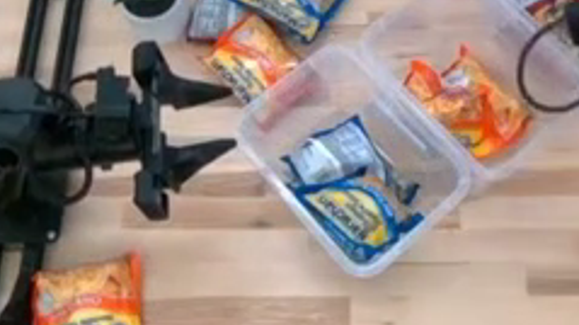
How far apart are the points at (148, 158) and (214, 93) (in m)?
0.098
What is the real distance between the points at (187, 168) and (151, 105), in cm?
7.9
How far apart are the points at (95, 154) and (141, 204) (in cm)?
8.6
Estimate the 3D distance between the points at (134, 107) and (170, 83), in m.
0.044
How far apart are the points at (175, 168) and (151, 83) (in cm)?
9.9
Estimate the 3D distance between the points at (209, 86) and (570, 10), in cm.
39.2
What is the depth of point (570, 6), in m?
0.834
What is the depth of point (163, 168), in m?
0.743
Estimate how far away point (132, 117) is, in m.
0.773
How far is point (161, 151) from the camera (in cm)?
75.0
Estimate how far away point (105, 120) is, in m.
0.724
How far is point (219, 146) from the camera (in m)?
0.774
